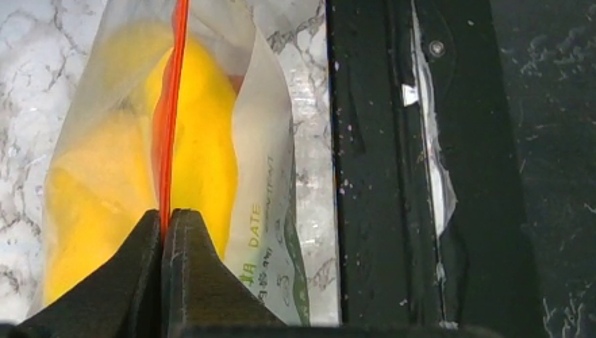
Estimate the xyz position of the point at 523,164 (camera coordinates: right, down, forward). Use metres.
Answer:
(0.151, -0.004, 0.429)

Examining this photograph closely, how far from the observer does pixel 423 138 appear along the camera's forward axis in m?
0.423

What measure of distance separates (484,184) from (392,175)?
0.061 m

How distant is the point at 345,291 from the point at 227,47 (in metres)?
0.229

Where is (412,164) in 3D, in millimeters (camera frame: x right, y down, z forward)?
(76, -4, 416)

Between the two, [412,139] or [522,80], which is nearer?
[412,139]

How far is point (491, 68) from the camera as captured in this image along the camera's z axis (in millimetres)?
449

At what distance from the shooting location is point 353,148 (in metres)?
0.412

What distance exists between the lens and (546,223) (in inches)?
16.48

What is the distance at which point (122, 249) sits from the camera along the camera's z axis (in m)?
0.111

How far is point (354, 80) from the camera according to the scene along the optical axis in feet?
1.408

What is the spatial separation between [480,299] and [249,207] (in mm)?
254

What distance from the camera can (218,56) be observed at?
0.625 feet

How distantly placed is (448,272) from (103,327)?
0.343 meters

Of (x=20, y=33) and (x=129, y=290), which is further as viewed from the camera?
(x=20, y=33)

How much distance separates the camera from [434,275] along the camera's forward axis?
15.54 inches

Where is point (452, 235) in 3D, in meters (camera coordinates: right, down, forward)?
(0.097, 0.043, 0.402)

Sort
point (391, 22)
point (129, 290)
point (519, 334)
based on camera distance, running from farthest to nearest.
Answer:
point (391, 22) → point (519, 334) → point (129, 290)

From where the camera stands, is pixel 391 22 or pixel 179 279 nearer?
pixel 179 279

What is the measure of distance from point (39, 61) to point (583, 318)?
394 millimetres

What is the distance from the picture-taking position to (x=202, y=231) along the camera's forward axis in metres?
0.127

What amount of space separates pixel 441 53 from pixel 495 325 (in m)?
0.189

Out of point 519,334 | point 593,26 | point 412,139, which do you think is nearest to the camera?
point 519,334
